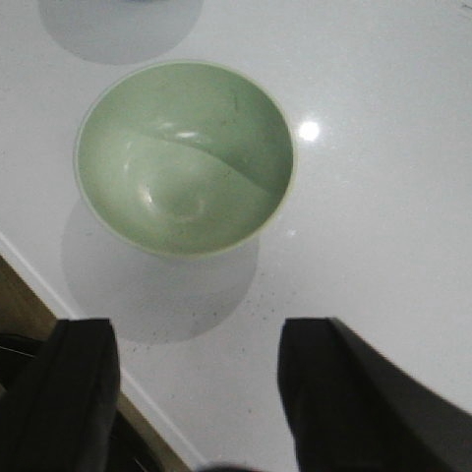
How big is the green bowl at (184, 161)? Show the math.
Actual size ≈ 12.6 cm
Opposite edges: (113, 86), (257, 230)
Apparent size = √((257 - 113)² + (230 - 86)²) = 204 px
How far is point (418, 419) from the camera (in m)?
0.074
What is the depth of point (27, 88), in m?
0.377
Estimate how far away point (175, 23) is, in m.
0.396
